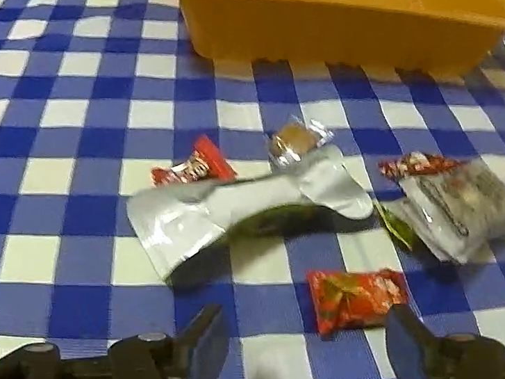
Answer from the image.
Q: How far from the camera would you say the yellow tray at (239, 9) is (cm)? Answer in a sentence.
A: The range from the camera to the yellow tray at (239, 9) is 32.5 centimeters.
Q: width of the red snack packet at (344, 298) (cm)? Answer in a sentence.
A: The red snack packet at (344, 298) has a width of 2.4 centimeters.
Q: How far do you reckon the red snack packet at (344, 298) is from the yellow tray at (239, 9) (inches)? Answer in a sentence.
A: The straight-line distance between the red snack packet at (344, 298) and the yellow tray at (239, 9) is 8.1 inches.
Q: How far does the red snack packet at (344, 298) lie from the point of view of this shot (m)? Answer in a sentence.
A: Measured from the camera, the red snack packet at (344, 298) is 0.218 meters away.
